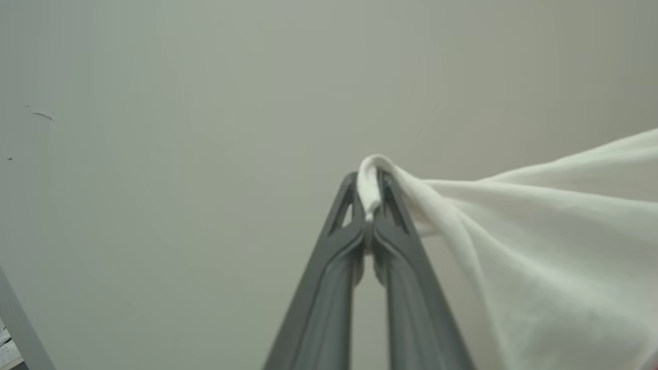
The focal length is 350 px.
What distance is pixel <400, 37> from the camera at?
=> about 37.7 cm
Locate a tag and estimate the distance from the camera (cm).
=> not visible
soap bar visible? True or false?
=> false
